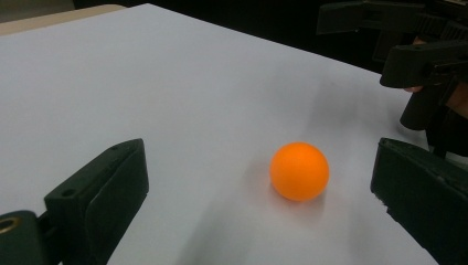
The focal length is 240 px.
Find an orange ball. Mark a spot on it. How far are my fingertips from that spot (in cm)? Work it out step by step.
Where the fingertips would meet: pixel (254, 148), depth ≈ 11.4 cm
Orange ball: pixel (299, 165), depth ≈ 15.3 cm
Ahead = object depth - fingertip depth = 15.3 - 11.4 = 3.9 cm
Right of the fingertips ≈ 3.2 cm
Down from the fingertips ≈ 1.3 cm
Total distance = sqrt(ahead^2 + right^2 + down^2) = sqrt(3.9^2 + 3.2^2 + 1.3^2) = 5.2 cm
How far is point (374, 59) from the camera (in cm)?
22.6
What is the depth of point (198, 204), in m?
0.161
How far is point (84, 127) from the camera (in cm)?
20.2
